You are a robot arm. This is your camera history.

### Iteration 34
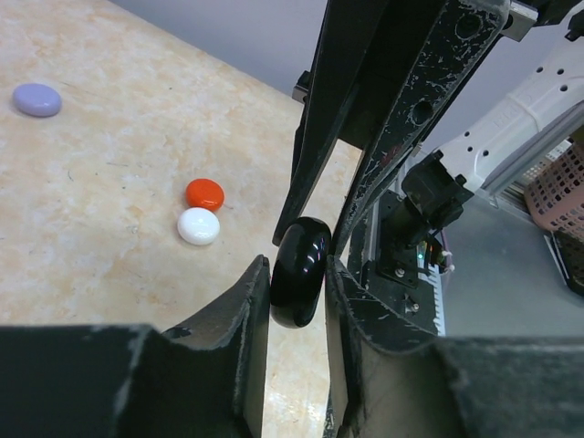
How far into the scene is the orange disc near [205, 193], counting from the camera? 0.448 m
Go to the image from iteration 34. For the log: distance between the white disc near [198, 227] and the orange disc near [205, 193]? 0.053 m

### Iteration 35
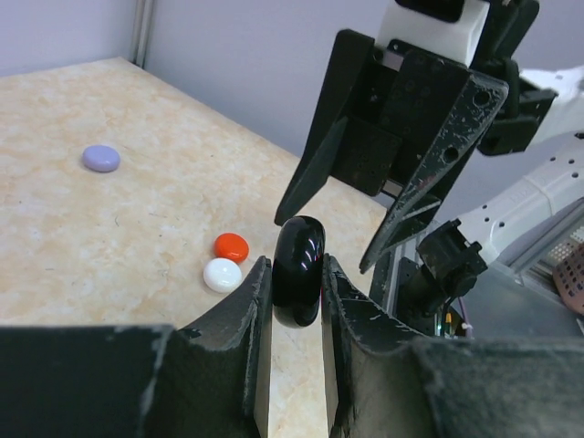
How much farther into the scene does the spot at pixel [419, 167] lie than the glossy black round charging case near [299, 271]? 0.062 m
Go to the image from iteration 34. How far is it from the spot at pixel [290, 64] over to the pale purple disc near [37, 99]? 0.463 m
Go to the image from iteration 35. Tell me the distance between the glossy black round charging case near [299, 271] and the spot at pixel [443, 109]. 0.143 m
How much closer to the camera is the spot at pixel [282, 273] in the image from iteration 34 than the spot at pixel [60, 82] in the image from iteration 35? 0.505 m
